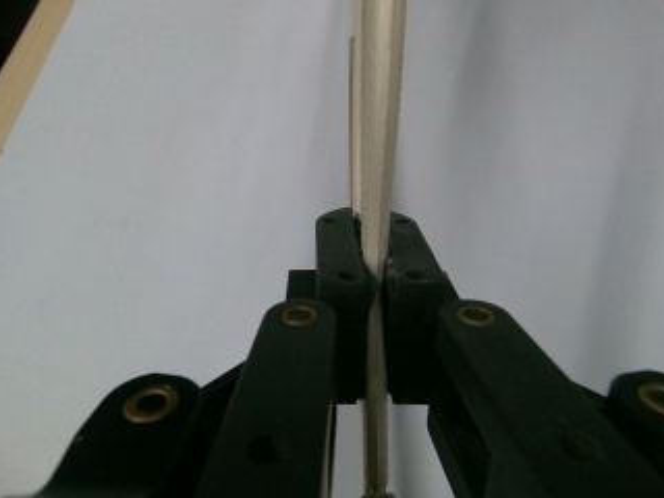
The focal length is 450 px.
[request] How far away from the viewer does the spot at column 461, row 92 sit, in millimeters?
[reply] 198 mm
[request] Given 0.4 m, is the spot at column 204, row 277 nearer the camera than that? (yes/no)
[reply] Yes
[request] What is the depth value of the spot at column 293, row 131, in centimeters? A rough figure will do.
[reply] 22 cm
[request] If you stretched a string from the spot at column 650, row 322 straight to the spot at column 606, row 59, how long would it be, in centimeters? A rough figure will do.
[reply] 11 cm
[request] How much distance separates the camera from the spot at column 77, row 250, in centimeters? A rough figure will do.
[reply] 26 cm
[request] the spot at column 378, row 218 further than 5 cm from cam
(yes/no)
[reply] Yes
